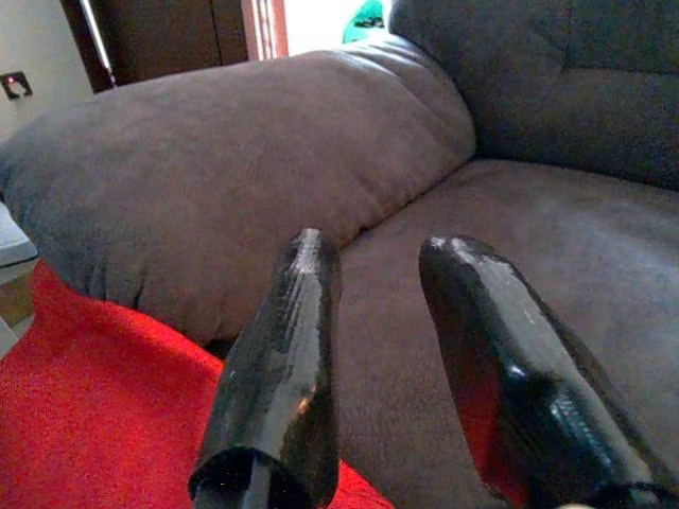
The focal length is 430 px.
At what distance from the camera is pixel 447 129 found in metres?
0.556

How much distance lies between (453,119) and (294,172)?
29.2cm

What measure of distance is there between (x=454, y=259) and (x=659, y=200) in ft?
1.679

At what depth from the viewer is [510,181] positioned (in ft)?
1.688

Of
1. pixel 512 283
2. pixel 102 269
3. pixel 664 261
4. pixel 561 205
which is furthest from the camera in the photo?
pixel 561 205

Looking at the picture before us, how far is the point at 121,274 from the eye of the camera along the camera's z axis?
0.296 m

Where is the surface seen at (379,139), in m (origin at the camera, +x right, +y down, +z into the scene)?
(0.045, -0.117, 0.463)

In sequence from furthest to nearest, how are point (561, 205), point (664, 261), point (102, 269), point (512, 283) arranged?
point (561, 205) > point (664, 261) > point (102, 269) > point (512, 283)

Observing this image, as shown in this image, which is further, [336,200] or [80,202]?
[336,200]

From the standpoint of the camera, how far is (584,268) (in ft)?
1.184

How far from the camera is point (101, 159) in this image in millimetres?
319

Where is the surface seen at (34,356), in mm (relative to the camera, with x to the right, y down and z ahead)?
(-245, 89, 345)

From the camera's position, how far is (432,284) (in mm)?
90

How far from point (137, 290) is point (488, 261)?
0.912 ft

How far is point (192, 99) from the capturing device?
0.386 meters

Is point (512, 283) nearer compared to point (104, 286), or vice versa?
point (512, 283)

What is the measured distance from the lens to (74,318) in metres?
0.329

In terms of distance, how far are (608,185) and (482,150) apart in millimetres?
169

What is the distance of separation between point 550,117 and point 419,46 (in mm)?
219

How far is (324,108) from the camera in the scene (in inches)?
17.27

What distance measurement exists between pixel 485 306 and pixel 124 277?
28.6 cm

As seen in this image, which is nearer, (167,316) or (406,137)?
(167,316)

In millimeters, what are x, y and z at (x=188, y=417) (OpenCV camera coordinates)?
(-89, 101, 254)
